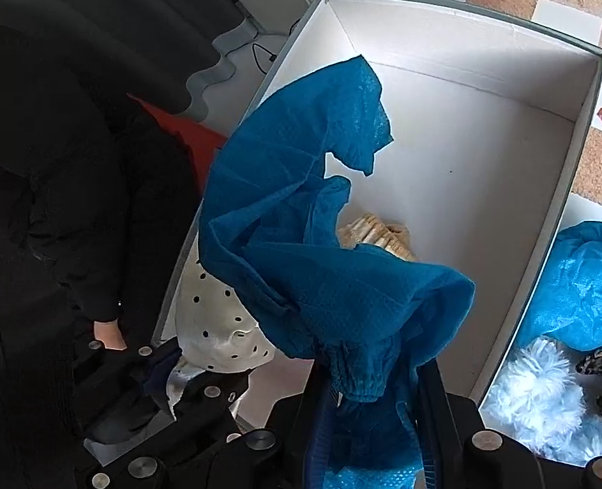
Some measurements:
Estimate depth: point (452,435). Reply in plain English.
Around 74 mm.
Estimate the distance from the camera to point (111,13). Reply in plain English.
About 779 mm.
How big is the depth gap between point (178,195) and point (479,339)? Reply in plain English.
I'd say 363 mm.
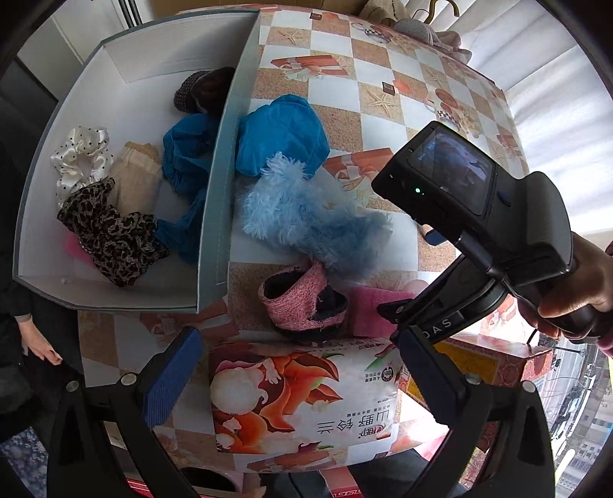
Estimate depth: point (175,180). Reply in plain English.
Around 185 mm.
Estimate the distance from the camera to point (208,154). Reply in plain English.
About 203 mm.
How big is the depth gap between point (290,104) and point (465,211)? Reply in plain English.
I'd say 89 mm.
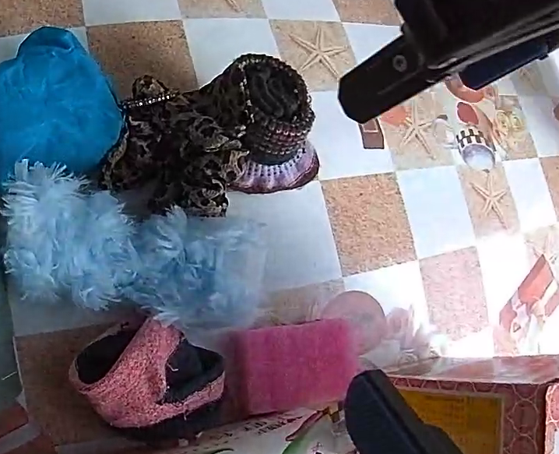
Estimate depth: point (214,445). Reply in plain English.
Around 208 mm.
Estimate the distance from the camera to point (290,163). Reply in plain English.
About 270 mm.
How big is the depth gap between point (522,348) and point (230,349)? Reply in plain English.
I'd say 99 mm.
